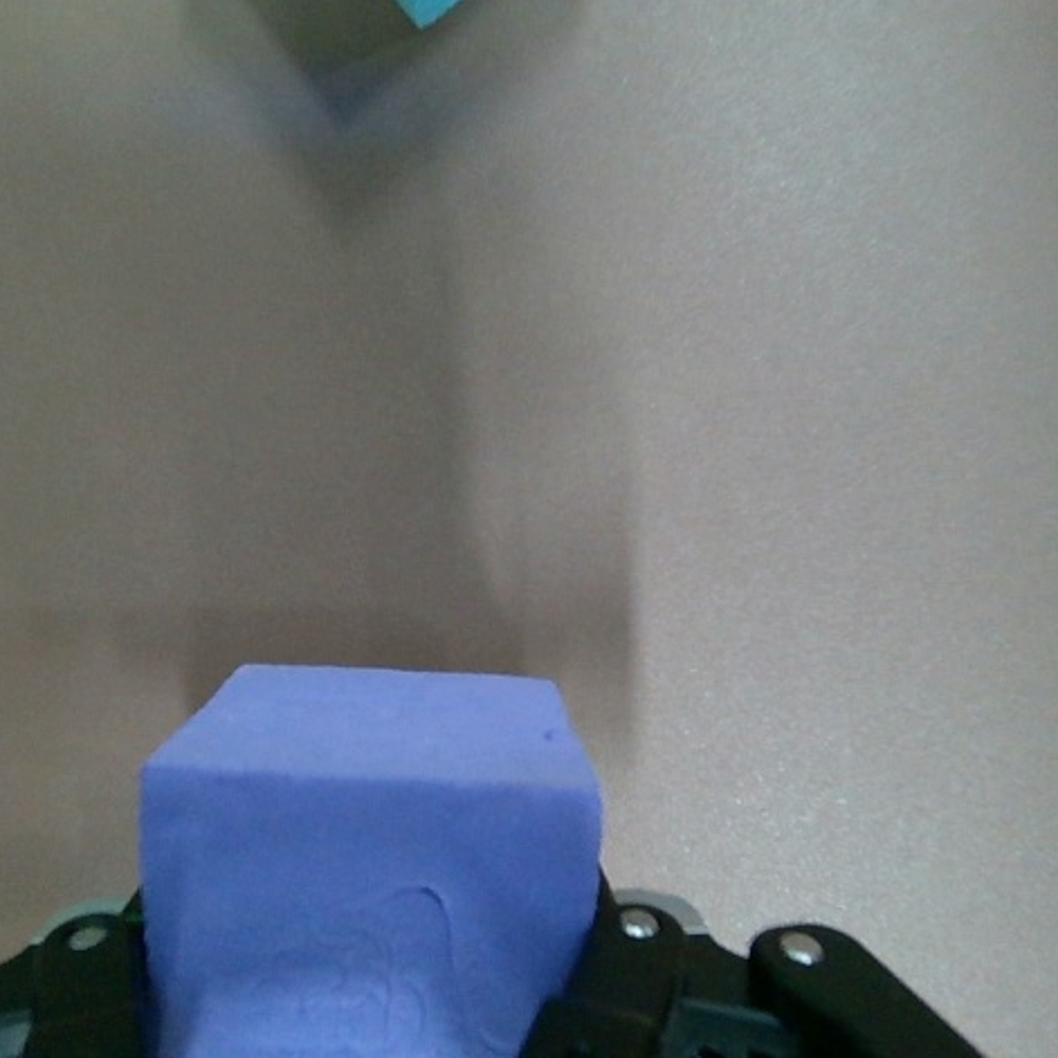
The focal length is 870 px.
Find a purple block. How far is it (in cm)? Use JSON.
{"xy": [371, 850], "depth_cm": 11.0}
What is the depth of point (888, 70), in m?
0.172
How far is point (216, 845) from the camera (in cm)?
11.2
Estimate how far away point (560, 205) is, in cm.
17.9
